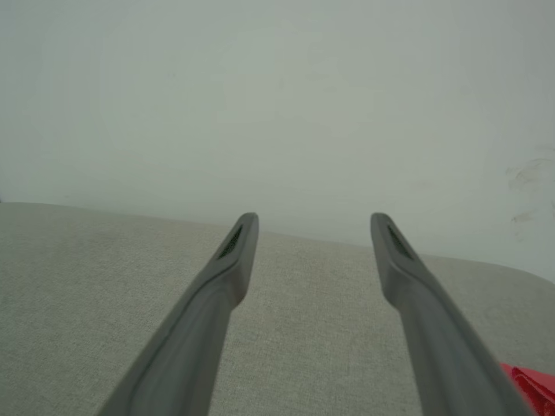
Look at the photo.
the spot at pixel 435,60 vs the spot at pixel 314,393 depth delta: 233 mm
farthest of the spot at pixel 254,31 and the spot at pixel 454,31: the spot at pixel 254,31
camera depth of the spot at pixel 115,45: 630 mm
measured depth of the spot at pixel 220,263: 86 mm
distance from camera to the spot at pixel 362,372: 245 mm
